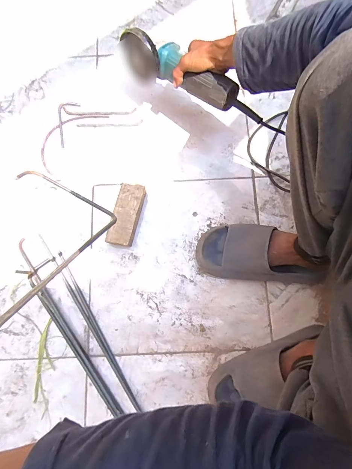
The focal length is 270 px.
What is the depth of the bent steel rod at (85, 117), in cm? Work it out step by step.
Opposite edges: (48, 173), (135, 108)
True span ≈ 28.5 cm
Span in the image = √((135 - 48)² + (173 - 108)²) = 109 px
Distance from the camera = focal length · true span / span in the image = 270 · 28.5 / 109 = 70.6 cm
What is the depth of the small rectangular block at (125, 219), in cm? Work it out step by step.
Opposite edges: (135, 184), (117, 245)
True span ≈ 14.9 cm
Span in the image = √((135 - 117)² + (245 - 184)²) = 64 px
Distance from the camera = focal length · true span / span in the image = 270 · 14.9 / 64 = 62.9 cm
